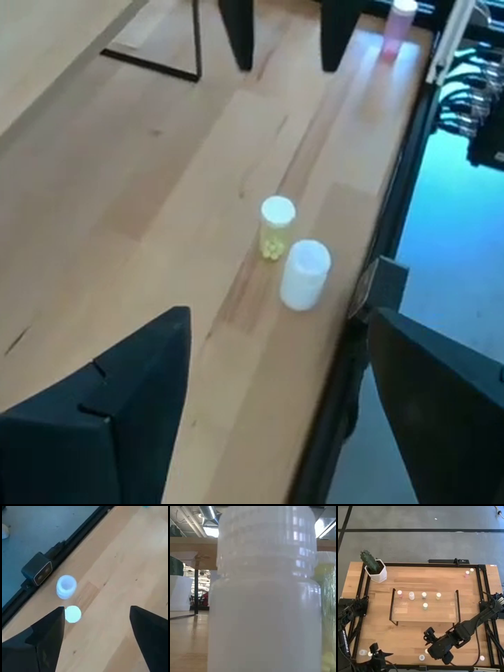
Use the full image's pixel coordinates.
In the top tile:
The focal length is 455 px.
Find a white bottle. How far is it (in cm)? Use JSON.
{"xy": [307, 273], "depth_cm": 32.7}
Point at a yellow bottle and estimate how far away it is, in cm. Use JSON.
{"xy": [275, 228], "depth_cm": 35.6}
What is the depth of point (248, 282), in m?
0.39
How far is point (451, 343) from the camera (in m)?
0.08
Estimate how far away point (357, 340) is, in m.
0.35
